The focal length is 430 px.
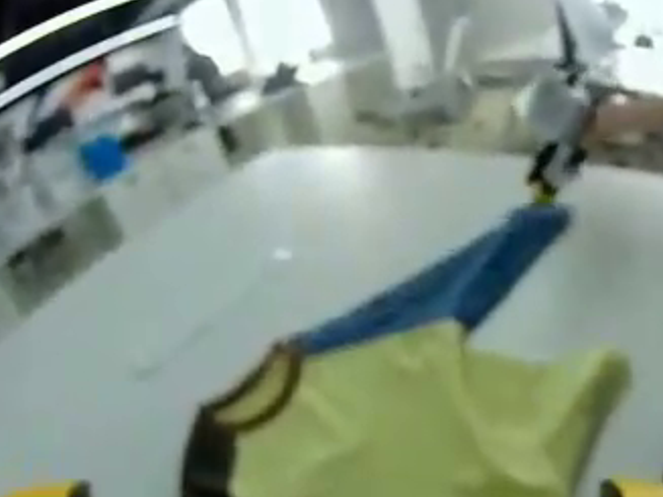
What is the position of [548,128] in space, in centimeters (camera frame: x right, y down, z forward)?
(24.0, -14.1, 42.9)

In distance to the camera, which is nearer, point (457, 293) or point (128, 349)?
point (457, 293)

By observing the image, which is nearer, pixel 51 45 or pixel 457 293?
pixel 457 293

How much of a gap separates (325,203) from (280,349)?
0.405 meters

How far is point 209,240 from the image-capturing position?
857 mm

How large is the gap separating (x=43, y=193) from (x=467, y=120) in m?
2.367

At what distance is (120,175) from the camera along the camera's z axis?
2.171 m

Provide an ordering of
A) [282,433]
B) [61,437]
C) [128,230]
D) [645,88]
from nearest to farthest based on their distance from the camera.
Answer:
[282,433]
[61,437]
[645,88]
[128,230]

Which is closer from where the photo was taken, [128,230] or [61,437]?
[61,437]

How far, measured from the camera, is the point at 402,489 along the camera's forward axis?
11.57 inches

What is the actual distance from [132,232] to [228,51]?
12.393 feet

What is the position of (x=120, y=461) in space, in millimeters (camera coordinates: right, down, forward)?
(-242, 232, 402)

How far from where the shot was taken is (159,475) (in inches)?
14.72

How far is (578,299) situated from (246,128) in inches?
141.59

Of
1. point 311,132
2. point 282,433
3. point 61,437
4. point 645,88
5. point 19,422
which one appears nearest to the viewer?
point 282,433

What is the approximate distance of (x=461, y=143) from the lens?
2255 millimetres

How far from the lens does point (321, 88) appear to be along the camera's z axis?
312.6cm

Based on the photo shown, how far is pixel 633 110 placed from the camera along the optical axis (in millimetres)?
382

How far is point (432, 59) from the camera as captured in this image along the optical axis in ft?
14.099

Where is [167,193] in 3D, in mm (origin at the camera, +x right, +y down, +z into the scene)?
(-939, -332, 2353)

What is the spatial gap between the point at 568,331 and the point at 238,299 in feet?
1.467

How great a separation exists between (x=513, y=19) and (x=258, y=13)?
2.973 m

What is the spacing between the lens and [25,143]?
4499 mm
